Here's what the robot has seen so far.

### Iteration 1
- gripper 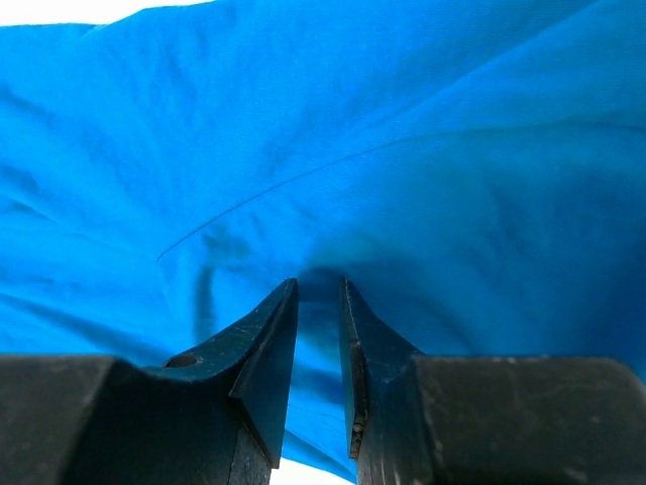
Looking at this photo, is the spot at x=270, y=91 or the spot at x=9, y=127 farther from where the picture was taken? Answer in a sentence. From the camera's viewpoint, the farther of the spot at x=270, y=91 and the spot at x=9, y=127 is the spot at x=9, y=127.
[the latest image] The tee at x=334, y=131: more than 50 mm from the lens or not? yes
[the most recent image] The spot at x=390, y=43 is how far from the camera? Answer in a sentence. The range from the camera to the spot at x=390, y=43 is 110 mm.

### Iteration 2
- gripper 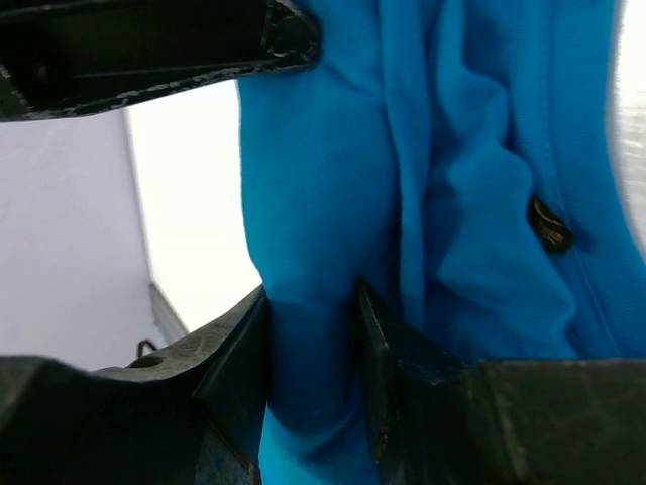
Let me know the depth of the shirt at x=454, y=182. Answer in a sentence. The shirt at x=454, y=182 is at a depth of 111 mm.
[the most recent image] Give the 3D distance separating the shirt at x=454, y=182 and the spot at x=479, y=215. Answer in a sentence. The distance separating the shirt at x=454, y=182 and the spot at x=479, y=215 is roughly 11 mm.
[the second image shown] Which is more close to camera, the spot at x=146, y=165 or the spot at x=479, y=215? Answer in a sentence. Of the spot at x=146, y=165 and the spot at x=479, y=215, the one in front from the camera's view is the spot at x=479, y=215.
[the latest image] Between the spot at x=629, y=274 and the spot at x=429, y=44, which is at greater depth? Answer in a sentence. Between the spot at x=629, y=274 and the spot at x=429, y=44, the greater distance from the camera belongs to the spot at x=429, y=44.
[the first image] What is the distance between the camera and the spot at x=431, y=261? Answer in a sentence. The spot at x=431, y=261 lies at roughly 132 mm from the camera.
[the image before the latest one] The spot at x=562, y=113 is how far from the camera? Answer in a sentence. The spot at x=562, y=113 appears at a camera distance of 102 mm.
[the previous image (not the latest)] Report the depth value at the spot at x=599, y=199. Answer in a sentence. The depth of the spot at x=599, y=199 is 106 mm.
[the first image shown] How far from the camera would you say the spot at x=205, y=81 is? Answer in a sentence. From where the picture was taken, the spot at x=205, y=81 is about 134 mm away.
